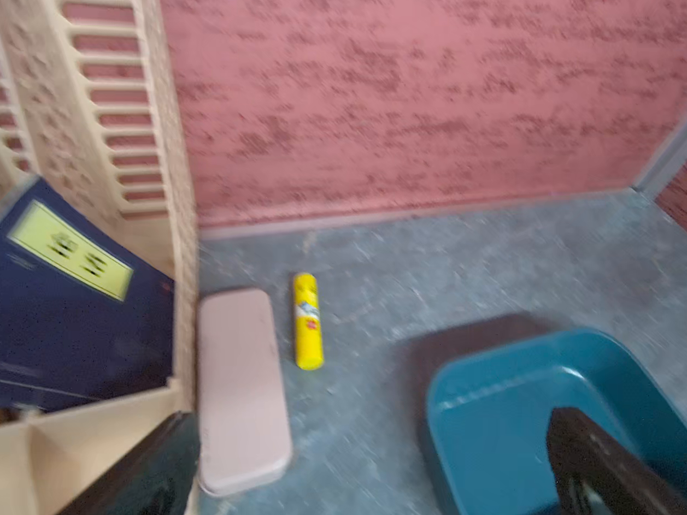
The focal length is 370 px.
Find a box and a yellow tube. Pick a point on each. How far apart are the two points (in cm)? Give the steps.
Box: at (507, 403), depth ≈ 38.5 cm
Yellow tube: at (307, 319), depth ≈ 38.4 cm
Gap in the image plane ≈ 22.4 cm
Depth gap = 38.5 − 38.4 = 0.1 cm
Straight-line distance = √(gap in the image plane² + depth gap²) = √(22.4² + 0.1²) = 22.4 cm
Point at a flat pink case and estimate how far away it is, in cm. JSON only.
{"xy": [242, 393], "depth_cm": 31.9}
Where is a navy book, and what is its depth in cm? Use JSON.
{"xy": [35, 301], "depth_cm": 24.7}
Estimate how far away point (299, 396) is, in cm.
35.5
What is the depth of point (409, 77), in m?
0.446
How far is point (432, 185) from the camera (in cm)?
59.1
